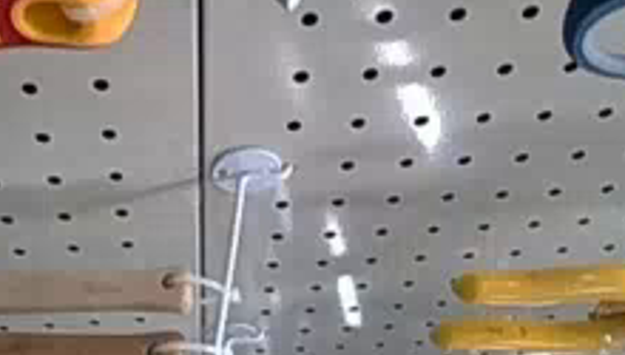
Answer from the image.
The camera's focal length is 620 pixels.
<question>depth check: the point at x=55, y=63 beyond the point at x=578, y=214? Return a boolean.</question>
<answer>false</answer>
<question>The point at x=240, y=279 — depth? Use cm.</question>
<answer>37.0 centimetres</answer>
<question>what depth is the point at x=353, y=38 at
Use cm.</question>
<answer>24.7 centimetres</answer>
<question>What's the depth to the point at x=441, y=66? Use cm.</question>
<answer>26.8 centimetres</answer>
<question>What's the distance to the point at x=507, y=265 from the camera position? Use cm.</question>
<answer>40.6 centimetres</answer>
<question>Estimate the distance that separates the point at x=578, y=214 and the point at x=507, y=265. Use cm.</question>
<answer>5.4 centimetres</answer>
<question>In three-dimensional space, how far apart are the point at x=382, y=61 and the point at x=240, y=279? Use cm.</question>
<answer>17.1 centimetres</answer>
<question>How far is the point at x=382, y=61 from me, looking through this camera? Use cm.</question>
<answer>25.8 centimetres</answer>
